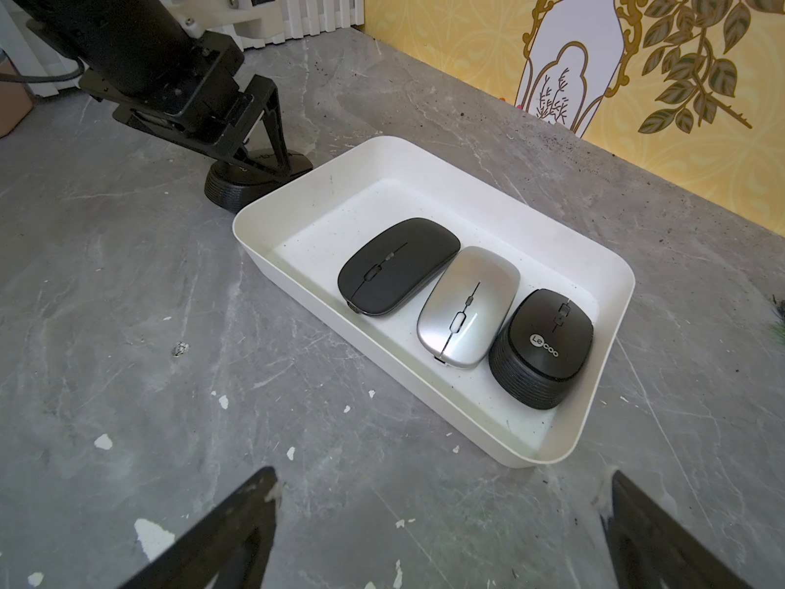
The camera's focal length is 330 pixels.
Would a 11 cm gap between the fingers be too small for the flat black mouse? Answer yes or no.
No
The flat black mouse is fixed in place; which horizontal direction should the box near (246, 225) be shifted to reach it?
Right
